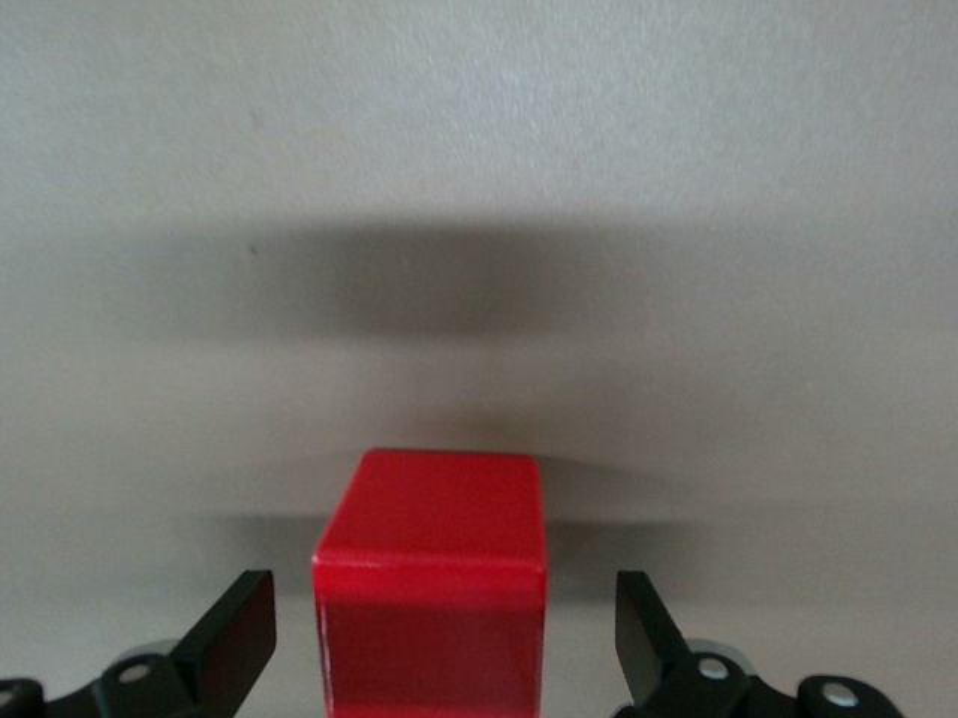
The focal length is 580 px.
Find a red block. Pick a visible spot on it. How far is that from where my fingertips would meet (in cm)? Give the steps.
Where the fingertips would meet: pixel (447, 584), depth ≈ 16.4 cm
Red block: pixel (430, 554), depth ≈ 11.1 cm
Ahead = object depth - fingertip depth = 11.1 - 16.4 = -5.3 cm
Right of the fingertips ≈ 0.0 cm
Down from the fingertips ≈ -2.6 cm
Distance = sqrt(ahead^2 + right^2 + down^2) = sqrt((-5.3)^2 + 0.0^2 + (-2.6)^2) = 5.9 cm
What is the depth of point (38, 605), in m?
0.170
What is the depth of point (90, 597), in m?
0.168
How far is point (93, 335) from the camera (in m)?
0.144
